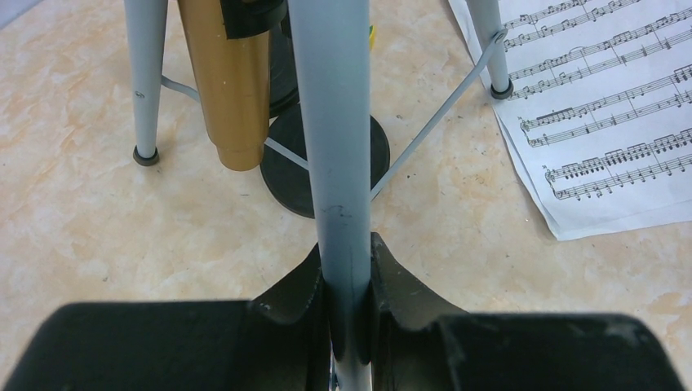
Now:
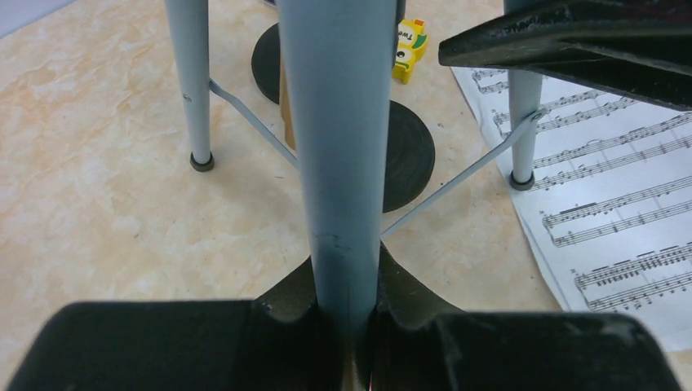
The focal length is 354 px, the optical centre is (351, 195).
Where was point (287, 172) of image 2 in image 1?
[252, 187]
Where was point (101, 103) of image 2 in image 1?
[43, 144]
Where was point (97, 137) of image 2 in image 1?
[45, 181]
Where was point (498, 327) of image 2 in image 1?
on the gripper
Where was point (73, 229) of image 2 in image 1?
[35, 283]
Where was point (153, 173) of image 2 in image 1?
[112, 210]
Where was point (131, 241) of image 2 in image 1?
[101, 285]
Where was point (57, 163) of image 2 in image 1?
[5, 216]
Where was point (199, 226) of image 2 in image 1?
[170, 258]
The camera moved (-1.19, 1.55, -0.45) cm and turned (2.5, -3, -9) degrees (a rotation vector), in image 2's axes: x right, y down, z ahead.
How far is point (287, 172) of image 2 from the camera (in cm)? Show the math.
Same point in image 1: (252, 187)
Lens distortion: small
Corrected for the turn = (252, 187) rotated by (-2.5, 3, 9) degrees = (273, 189)
Parallax in y = 189 - 172 = 17 px
Pixels from centre = 189 - 195 = -6 px
Depth = (focal length * move down - pixels from centre * move ahead) / parallax = (354 * 1.55 - (-6) * (-0.45)) / 17 = (548.7 - 2.7) / 17 = 546 / 17 = 32.1 cm
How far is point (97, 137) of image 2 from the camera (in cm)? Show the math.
Same point in image 1: (45, 181)
Lens distortion: small
Corrected for the turn = (45, 181) rotated by (-2.5, 3, 9) degrees = (81, 153)
Parallax in x = 81 - 97 = -16 px
Pixels from centre = 81 - 351 = -270 px
Depth = (focal length * move right - pixels from centre * move ahead) / parallax = (354 * (-1.19) - (-270) * (-0.45)) / (-16) = (-421.26 - 121.5) / (-16) = -542.76 / (-16) = 33.9 cm
